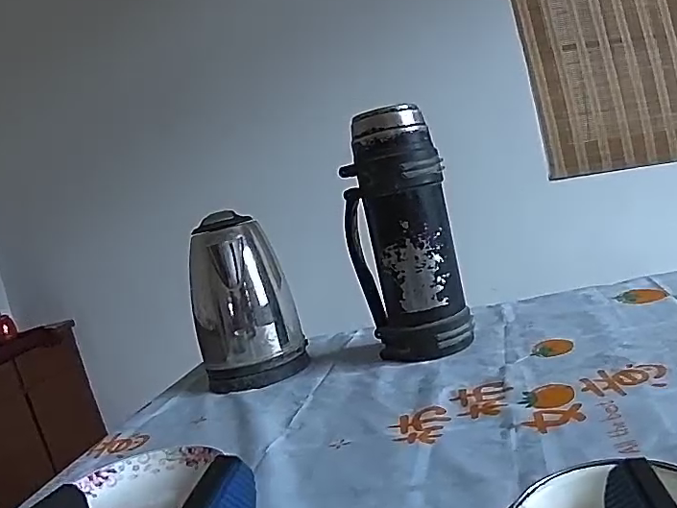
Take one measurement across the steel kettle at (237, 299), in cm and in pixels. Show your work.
Real span ≈ 14.3 cm
Edges: (193, 310), (287, 288)
Apparent span = √((287 − 193)² + (310 − 288)²) = 97 px
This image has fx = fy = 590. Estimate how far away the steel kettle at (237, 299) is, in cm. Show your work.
Depth = focal length × real span ÷ apparent span = 590 × 14.3 ÷ 97 = 87.0 cm
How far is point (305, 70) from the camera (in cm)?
197.8
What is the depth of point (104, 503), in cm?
45.5
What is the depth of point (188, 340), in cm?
231.1
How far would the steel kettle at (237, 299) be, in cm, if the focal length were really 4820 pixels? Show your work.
Depth = focal length × real span ÷ apparent span = 4820 × 14.3 ÷ 97 = 710.6 cm
